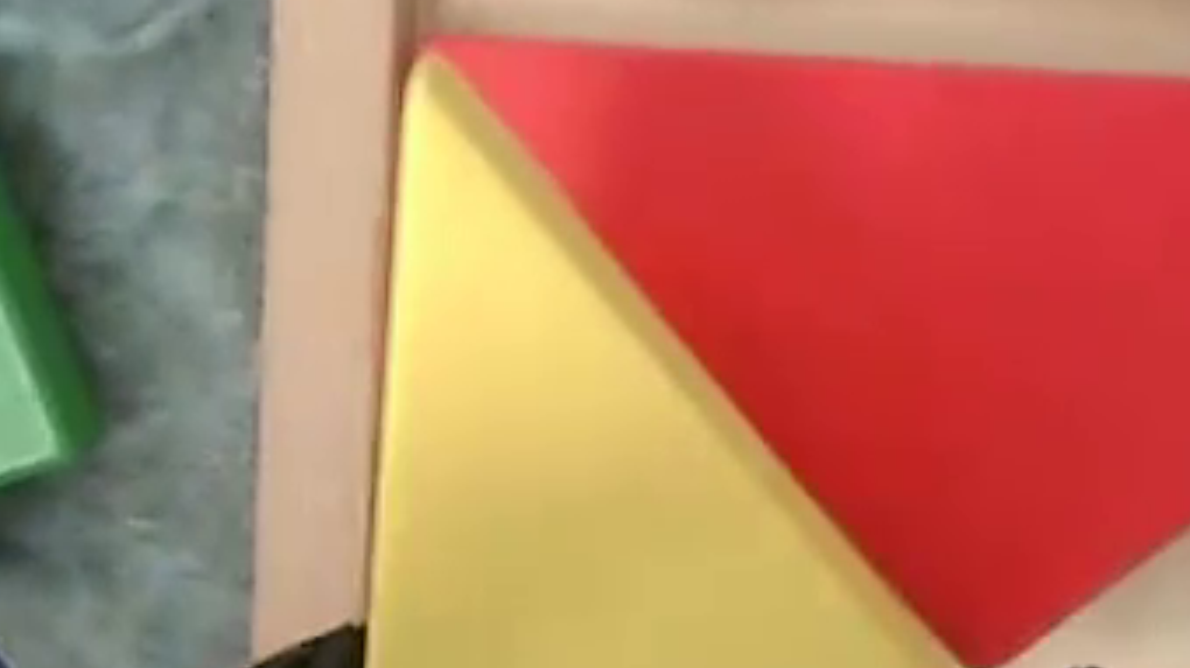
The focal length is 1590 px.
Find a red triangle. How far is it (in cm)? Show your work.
Pixel: (1023, 316)
Edges: (1016, 651), (1050, 75)
Size in the image = √((1050 − 1016)² + (651 − 75)²) = 577 px
Actual size ≈ 4.9 cm
Depth = focal length × actual size / size in the image = 1590 × 4.9 / 577 = 13.5 cm
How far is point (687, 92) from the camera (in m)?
0.134
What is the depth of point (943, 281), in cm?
13.5
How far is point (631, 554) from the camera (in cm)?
12.0
